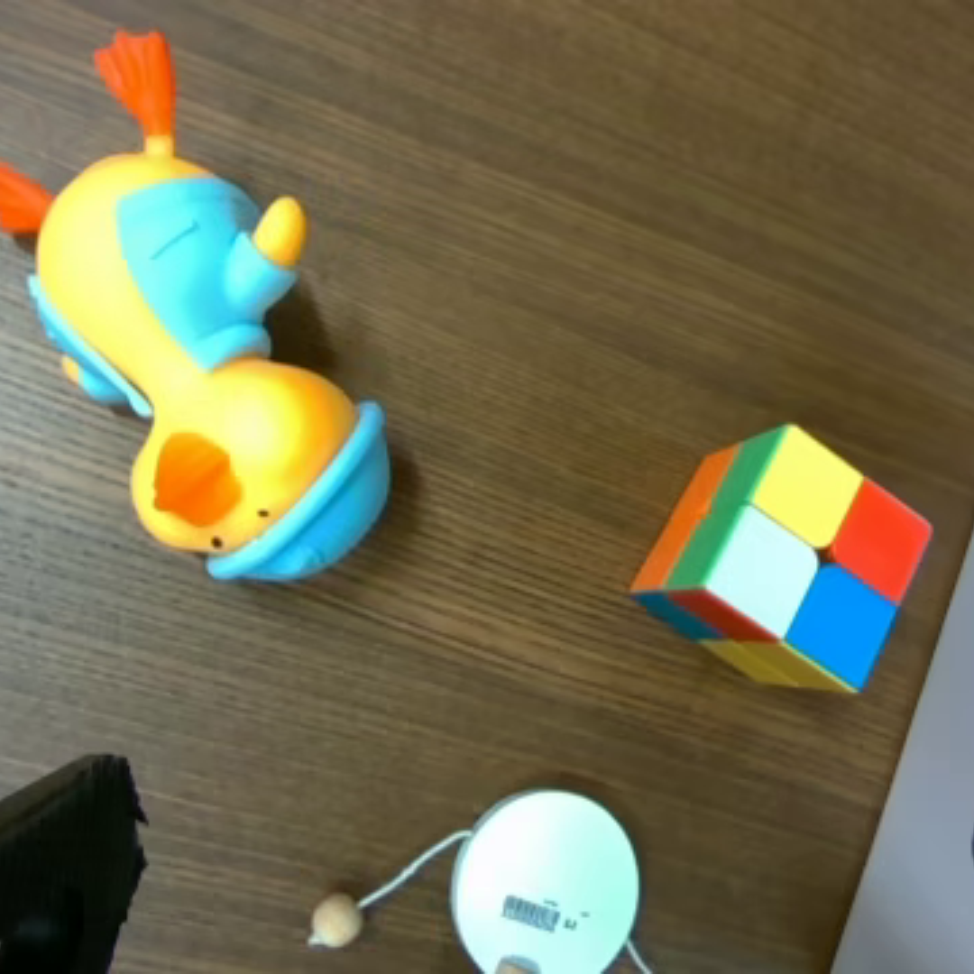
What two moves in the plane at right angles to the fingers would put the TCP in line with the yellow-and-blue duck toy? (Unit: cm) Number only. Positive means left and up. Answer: 8.3, 3.4
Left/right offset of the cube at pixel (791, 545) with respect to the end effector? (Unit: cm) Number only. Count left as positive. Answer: -5.7
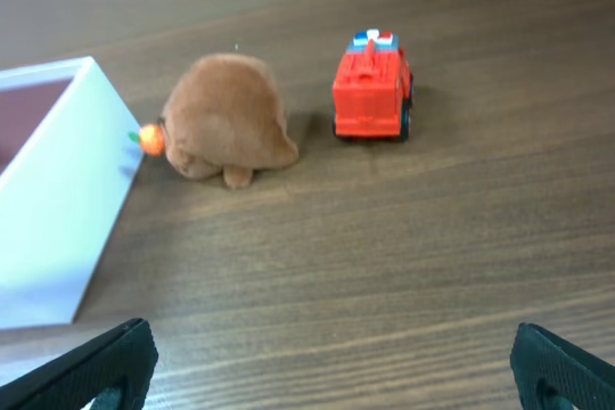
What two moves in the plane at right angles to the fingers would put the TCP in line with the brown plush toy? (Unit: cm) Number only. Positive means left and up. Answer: 8.6, 0.4
